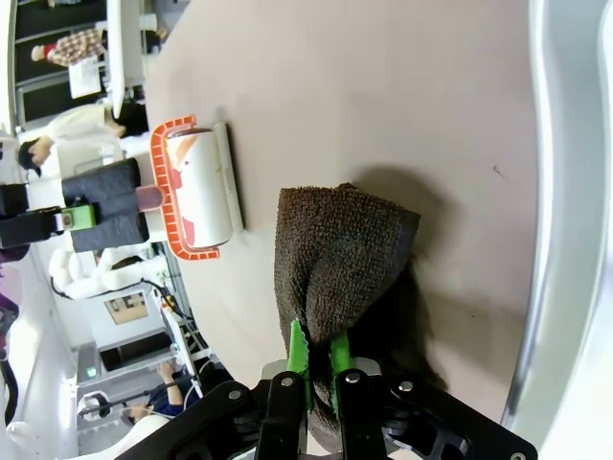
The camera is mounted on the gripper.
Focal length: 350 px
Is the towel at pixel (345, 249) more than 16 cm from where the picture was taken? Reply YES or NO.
NO

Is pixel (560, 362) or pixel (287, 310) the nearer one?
It looks like pixel (560, 362) is nearer.

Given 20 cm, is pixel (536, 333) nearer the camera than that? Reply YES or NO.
YES

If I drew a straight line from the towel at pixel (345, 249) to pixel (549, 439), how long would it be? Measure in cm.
Looks like 12.5 cm.

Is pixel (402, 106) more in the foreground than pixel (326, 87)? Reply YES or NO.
YES

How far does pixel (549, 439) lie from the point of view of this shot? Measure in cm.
Close to 10.6 cm.

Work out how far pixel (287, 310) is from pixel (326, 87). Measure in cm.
It's about 12.3 cm.

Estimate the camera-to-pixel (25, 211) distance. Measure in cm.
30.0 cm, roughly.

